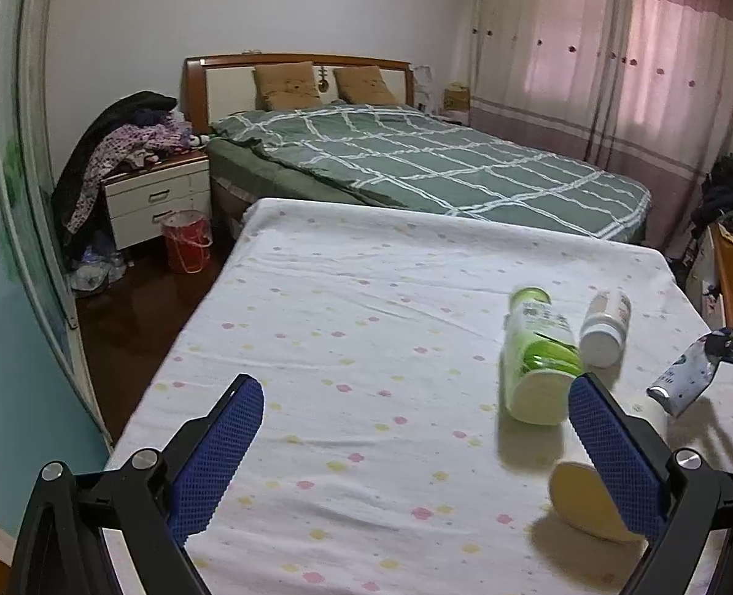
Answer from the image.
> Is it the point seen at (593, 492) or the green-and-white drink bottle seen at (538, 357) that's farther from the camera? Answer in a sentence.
The green-and-white drink bottle is more distant.
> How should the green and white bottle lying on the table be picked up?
Grip it gently across its narrow width around the middle, so that it doesn't roll or get crushed.
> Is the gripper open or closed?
The gripper is open, with its two fingers spread wide apart.
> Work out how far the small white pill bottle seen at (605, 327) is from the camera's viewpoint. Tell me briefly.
Estimated at 28.3 cm.
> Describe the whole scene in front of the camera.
A surface covered with a white cloth dotted with small pink and yellow shapes stands in a bedroom, with a few bottles and other containers towards its right side. Behind it are a bed with a green patterned cover, a bedside cabinet piled with clothes, a red bin and long curtains.
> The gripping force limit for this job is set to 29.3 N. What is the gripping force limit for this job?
The gripping force limit is 29.3 N.
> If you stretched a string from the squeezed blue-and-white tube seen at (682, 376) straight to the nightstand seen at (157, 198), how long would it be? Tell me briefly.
Approximately 203.5 cm.
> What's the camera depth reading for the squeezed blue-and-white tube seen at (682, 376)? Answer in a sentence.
It's about 22.0 cm away.
